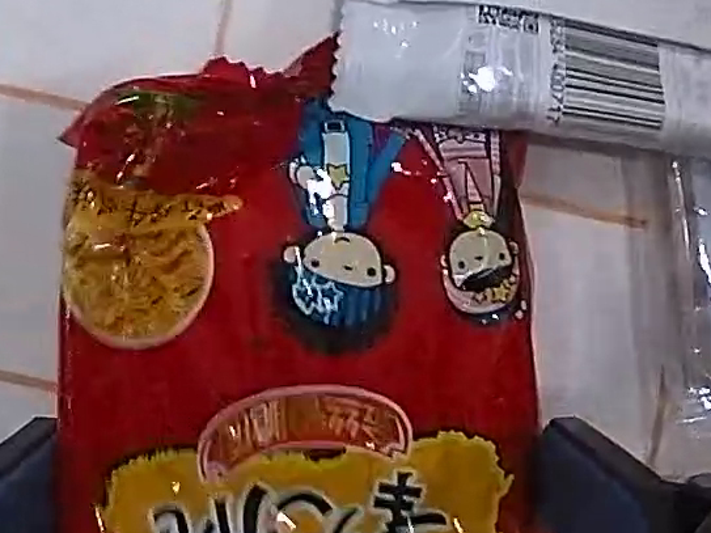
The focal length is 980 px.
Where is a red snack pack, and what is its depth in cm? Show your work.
Location: (297, 349)
Edges: (61, 390), (535, 382)
Apparent size = sqrt((535 - 61)**2 + (390 - 382)**2) = 474 px
Physical size ~ 7.4 cm
Depth = focal length * physical size / apparent size = 980 * 7.4 / 474 = 15.3 cm
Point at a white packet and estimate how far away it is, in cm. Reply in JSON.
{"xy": [472, 64], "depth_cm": 15.7}
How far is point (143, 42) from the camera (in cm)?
17.6
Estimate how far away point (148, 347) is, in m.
0.140
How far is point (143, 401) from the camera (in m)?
0.139
